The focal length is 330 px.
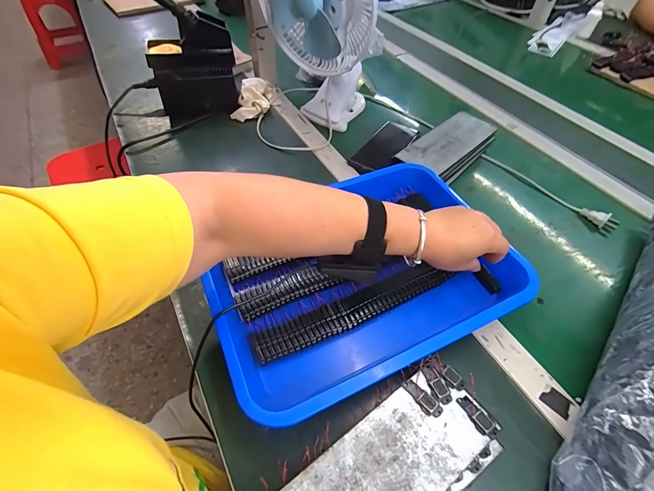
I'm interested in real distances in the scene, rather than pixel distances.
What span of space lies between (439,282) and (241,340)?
0.821ft

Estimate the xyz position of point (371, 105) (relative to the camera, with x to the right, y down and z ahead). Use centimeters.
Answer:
(9.8, -30.9, 73.1)

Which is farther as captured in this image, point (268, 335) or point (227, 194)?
point (268, 335)

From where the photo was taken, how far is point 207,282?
363mm

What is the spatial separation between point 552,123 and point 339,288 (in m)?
0.70

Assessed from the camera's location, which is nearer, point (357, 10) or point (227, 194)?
point (227, 194)

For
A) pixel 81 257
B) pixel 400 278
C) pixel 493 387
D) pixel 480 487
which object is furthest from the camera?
pixel 400 278

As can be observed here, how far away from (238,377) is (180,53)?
0.59m

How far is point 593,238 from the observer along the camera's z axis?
0.51 meters

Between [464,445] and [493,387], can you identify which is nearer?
[464,445]

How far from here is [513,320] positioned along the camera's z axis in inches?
16.54

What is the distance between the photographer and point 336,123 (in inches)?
25.70

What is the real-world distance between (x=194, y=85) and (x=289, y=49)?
203 mm

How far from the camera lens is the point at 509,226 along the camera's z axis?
520mm

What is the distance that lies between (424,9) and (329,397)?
1409mm

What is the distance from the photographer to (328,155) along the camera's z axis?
61.2 centimetres

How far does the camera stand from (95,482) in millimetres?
185

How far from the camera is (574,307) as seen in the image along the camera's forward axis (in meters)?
0.43

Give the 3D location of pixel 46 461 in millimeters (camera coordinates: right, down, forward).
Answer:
(-141, 109, 166)

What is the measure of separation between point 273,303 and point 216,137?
1.361 ft

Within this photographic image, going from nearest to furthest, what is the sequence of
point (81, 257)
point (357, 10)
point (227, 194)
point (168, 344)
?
point (81, 257) < point (227, 194) < point (357, 10) < point (168, 344)

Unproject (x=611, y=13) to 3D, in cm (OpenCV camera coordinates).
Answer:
(95.5, -77.8, 111.5)

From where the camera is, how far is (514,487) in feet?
0.99
